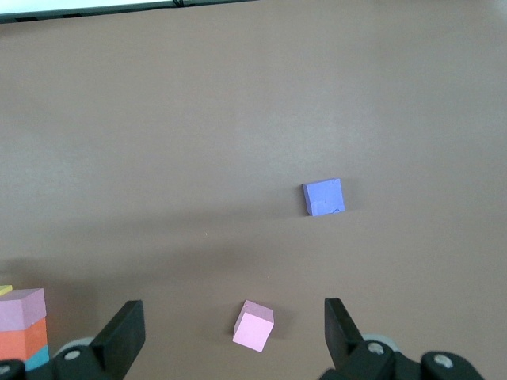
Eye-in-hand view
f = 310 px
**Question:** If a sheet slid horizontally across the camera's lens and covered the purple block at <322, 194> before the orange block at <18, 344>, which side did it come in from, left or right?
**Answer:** right

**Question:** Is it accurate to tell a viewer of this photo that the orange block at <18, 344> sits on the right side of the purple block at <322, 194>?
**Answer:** no

